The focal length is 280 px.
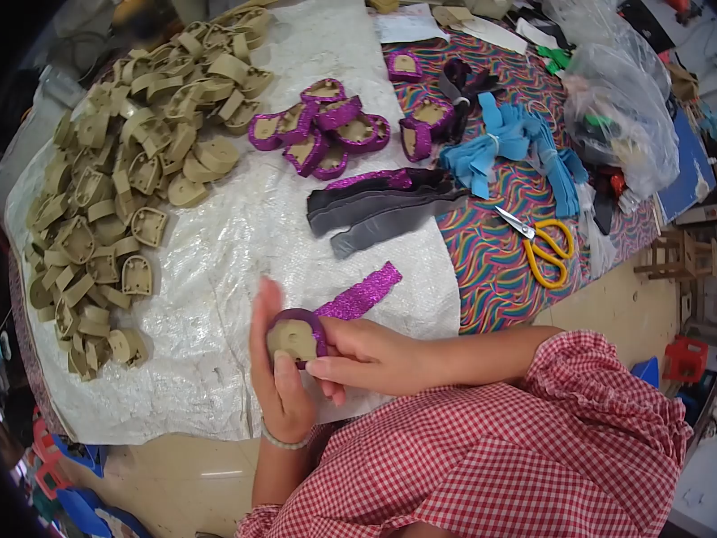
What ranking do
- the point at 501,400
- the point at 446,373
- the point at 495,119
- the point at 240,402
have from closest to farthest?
the point at 501,400, the point at 446,373, the point at 240,402, the point at 495,119

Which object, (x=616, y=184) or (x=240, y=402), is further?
(x=616, y=184)

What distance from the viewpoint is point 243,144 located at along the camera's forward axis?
1.124ft

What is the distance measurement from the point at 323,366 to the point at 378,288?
0.145 m

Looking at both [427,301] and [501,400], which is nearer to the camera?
[501,400]

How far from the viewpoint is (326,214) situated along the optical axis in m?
0.320

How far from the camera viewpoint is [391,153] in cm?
35.3

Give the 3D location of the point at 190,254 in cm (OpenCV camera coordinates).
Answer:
(-23.3, -2.2, 32.7)

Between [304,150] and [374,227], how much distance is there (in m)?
0.131

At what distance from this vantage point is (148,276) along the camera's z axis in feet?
1.011

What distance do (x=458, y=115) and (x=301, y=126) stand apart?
212mm

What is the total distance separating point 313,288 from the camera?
33.8 centimetres

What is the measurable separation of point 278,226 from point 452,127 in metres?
0.270

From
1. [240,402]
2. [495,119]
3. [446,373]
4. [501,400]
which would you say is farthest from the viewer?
[495,119]

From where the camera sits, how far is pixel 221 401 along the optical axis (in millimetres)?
317

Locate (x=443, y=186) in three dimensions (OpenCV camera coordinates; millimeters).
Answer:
(106, -106, 327)

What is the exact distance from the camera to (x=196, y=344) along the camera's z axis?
1.051 feet

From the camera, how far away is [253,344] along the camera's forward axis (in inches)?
8.39

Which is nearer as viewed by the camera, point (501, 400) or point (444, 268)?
point (501, 400)

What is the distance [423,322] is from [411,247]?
0.319 ft

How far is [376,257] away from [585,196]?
403 millimetres

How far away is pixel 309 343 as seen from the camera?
0.225 meters

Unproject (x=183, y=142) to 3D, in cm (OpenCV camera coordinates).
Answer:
(-21.7, -15.4, 25.8)
